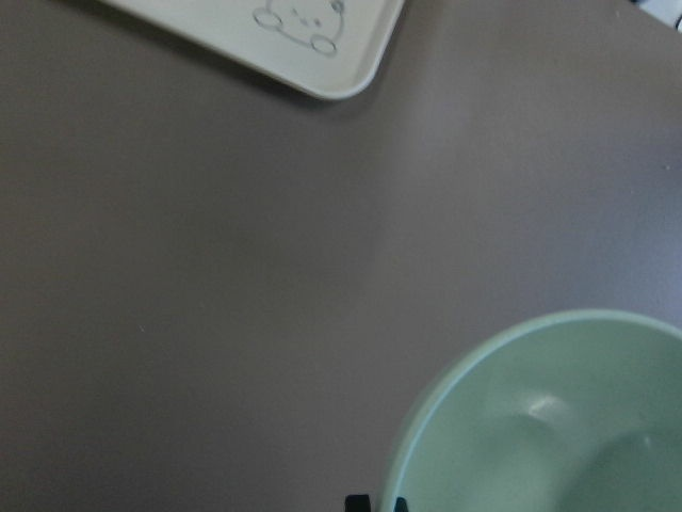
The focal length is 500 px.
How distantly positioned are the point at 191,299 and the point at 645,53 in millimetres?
417

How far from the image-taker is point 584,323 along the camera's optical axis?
192 mm

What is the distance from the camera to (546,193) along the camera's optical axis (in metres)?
0.378

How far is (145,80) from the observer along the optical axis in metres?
0.309

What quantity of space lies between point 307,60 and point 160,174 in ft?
0.411

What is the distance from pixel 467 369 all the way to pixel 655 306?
285mm

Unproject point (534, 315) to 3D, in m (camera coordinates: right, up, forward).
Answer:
(0.142, -0.041, 0.365)

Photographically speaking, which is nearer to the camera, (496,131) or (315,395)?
(315,395)

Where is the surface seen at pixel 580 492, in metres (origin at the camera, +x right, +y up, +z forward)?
(0.096, -0.094, 0.200)

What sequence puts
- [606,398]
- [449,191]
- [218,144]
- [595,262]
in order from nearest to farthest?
[606,398], [218,144], [449,191], [595,262]

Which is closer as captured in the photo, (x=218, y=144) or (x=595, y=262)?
(x=218, y=144)

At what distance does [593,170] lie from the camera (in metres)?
0.391

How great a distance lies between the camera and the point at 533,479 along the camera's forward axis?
19.9 centimetres

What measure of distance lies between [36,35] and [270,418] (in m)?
0.271

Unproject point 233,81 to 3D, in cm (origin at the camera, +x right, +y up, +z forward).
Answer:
(-7.0, 11.6, 32.4)

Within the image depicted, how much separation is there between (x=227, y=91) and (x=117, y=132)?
7.3 centimetres

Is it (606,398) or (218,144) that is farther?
(218,144)

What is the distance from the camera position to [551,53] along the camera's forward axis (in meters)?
0.392

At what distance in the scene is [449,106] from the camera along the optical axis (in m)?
0.363

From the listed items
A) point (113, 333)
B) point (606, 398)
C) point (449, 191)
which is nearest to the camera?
point (606, 398)

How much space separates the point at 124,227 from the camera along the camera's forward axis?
0.298 meters

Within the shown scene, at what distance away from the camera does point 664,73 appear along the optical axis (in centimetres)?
42.1

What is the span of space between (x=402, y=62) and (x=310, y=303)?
185mm
